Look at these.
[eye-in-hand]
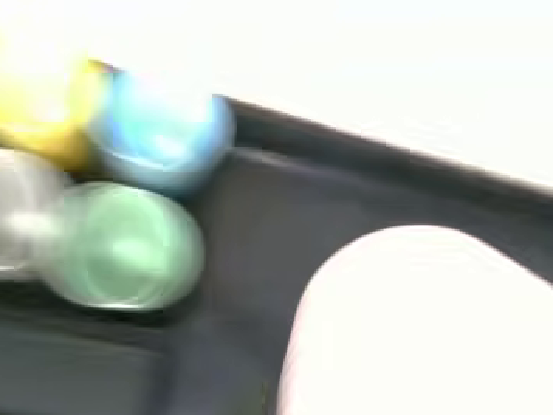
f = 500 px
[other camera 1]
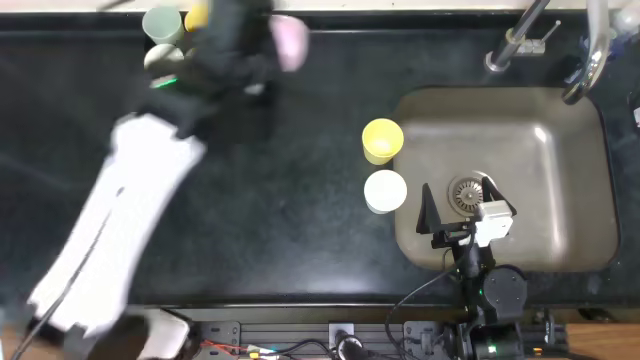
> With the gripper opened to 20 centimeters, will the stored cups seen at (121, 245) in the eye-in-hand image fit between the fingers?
Yes
